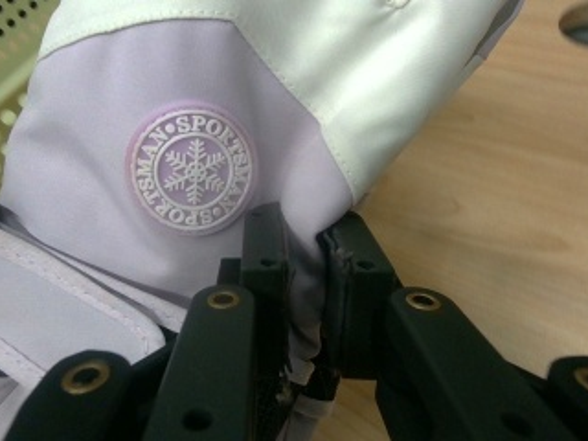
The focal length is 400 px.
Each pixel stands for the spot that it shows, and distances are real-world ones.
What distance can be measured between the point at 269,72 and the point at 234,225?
0.121 ft

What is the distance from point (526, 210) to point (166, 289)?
19.2cm

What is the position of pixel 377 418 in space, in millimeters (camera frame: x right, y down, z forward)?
(37, 87, 180)

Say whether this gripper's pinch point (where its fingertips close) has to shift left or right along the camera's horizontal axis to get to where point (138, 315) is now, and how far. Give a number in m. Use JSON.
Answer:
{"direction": "left", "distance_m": 0.036}

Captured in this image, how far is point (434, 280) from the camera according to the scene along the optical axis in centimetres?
20.6

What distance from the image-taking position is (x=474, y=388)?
52 millimetres

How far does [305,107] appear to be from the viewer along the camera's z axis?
93mm

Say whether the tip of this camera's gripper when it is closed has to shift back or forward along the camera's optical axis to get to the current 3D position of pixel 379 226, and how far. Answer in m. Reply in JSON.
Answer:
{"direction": "forward", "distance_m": 0.115}

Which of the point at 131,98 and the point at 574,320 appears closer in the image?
the point at 131,98

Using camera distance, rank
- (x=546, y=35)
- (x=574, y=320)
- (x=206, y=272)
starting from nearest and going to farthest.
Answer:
(x=206, y=272), (x=574, y=320), (x=546, y=35)

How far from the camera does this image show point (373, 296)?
3.10 inches

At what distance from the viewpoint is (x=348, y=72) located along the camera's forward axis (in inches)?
3.60

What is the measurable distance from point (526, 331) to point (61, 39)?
0.207 metres

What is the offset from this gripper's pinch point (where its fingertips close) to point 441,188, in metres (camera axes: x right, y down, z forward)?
(0.083, -0.025, 0.119)

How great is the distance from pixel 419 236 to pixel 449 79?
0.458ft

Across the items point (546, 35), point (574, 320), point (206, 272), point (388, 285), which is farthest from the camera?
point (546, 35)

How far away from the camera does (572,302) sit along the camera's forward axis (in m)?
0.190

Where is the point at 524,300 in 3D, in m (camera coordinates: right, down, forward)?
(0.107, 0.037, 0.194)

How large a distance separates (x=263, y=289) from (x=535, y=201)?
19.4 cm

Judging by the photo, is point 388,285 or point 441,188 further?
point 441,188

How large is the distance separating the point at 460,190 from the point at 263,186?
0.164m

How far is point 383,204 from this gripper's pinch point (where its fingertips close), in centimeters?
13.3

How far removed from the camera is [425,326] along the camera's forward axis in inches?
2.56

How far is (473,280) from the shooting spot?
7.99 inches

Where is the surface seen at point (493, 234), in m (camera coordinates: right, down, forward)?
(0.101, 0.007, 0.213)

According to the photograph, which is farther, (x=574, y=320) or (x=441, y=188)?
(x=441, y=188)

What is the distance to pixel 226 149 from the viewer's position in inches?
3.59
